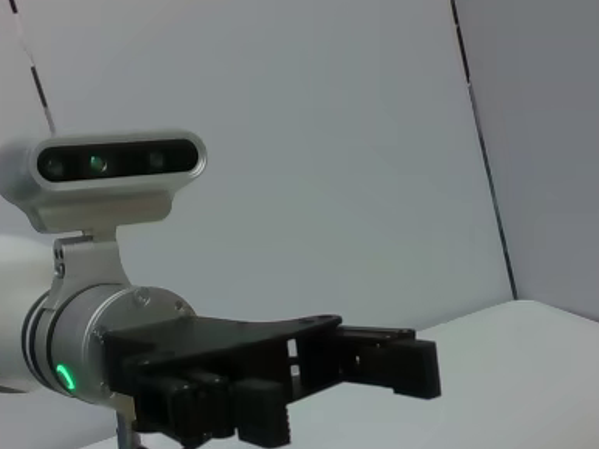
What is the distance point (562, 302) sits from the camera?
3.031 feet

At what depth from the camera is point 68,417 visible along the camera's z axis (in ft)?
2.890

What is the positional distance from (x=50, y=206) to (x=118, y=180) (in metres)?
0.032

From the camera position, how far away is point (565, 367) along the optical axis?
78.7 centimetres

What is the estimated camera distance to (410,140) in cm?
94.5

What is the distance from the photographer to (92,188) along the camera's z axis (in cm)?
41.2

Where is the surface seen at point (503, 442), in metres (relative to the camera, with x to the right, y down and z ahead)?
(0.149, 0.159, 0.679)

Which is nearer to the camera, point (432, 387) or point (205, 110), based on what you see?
point (432, 387)

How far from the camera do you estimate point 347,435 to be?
0.756 m

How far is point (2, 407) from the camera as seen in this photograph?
2.826ft

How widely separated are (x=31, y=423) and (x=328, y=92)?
0.420 metres

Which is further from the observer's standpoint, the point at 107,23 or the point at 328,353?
the point at 107,23

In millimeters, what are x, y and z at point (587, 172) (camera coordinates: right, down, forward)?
(250, -45, 815)

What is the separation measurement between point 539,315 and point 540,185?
0.438 ft

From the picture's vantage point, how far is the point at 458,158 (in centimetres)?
96.4

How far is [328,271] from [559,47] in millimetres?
308

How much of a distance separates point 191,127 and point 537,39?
32.1 centimetres

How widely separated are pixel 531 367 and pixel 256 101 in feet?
1.152

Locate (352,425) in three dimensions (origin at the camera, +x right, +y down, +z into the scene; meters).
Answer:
(0.044, 0.167, 0.775)

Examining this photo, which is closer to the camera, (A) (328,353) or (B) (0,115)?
(A) (328,353)

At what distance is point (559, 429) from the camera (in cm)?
67.7
